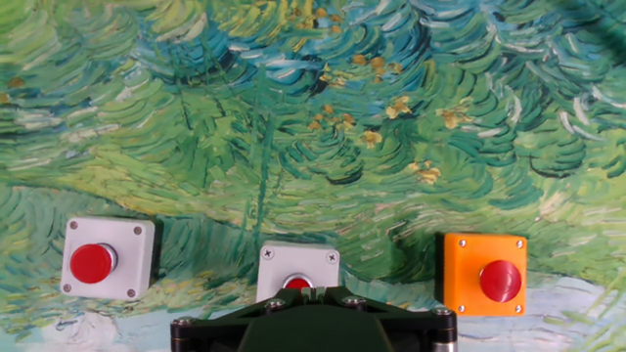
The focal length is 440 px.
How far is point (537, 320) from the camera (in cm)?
50.7
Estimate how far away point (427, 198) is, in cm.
50.1
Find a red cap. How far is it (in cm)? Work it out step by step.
Location: (501, 278)
Edge pixels: (500, 260), (500, 302)
Span in the image = 302 - 260 = 42 px
Real span: about 3.9 cm
Distance from the camera = focal length * real span / span in the image = 440 * 3.9 / 42 = 40.9 cm
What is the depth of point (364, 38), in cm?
49.9
